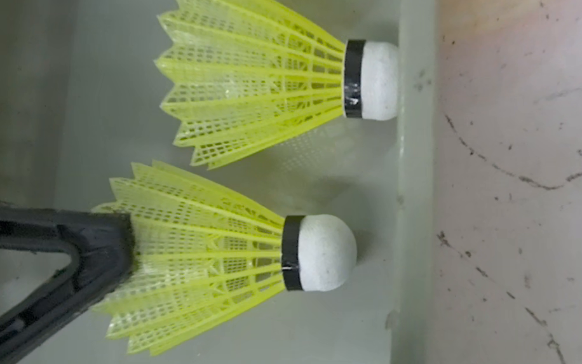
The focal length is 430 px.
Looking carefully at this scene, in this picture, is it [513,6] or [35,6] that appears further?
[35,6]

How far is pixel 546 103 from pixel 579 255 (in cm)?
5.0

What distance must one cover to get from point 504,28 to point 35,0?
0.252 meters

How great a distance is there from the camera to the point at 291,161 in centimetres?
18.2

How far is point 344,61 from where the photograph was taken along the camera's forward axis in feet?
0.477

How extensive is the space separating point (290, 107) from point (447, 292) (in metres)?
0.083

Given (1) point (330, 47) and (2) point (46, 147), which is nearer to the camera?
(1) point (330, 47)

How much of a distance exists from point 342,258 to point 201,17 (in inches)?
3.35

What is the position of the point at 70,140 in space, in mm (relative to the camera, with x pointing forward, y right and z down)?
(253, -113, -20)

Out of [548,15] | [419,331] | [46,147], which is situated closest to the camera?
[419,331]

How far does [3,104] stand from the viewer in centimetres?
26.3

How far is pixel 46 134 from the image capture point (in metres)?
0.262

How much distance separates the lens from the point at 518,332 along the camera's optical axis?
5.17 inches

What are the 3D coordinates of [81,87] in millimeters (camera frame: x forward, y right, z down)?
(254, -108, -46)

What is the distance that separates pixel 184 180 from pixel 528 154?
4.72 inches

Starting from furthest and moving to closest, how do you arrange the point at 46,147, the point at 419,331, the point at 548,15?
the point at 46,147 > the point at 548,15 > the point at 419,331

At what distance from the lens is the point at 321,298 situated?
16.8 cm

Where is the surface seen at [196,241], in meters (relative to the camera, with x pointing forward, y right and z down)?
(0.143, -0.028, 0.018)

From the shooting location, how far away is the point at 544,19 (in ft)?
0.458

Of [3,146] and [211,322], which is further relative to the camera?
[3,146]

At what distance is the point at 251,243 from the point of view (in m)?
0.142

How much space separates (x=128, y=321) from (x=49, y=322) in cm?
2.2

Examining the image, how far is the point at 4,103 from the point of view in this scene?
0.263m
